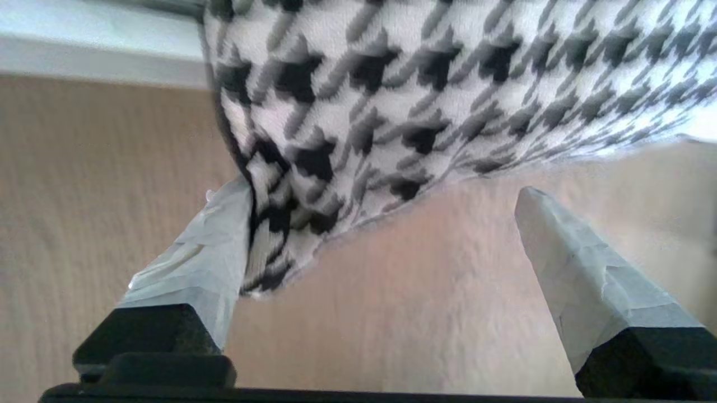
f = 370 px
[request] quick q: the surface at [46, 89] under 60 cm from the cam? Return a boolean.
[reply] true
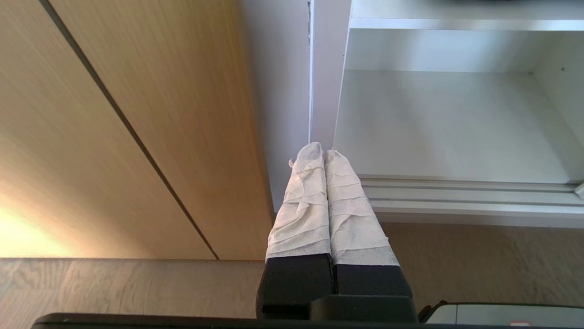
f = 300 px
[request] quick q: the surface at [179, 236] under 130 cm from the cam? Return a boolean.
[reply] true
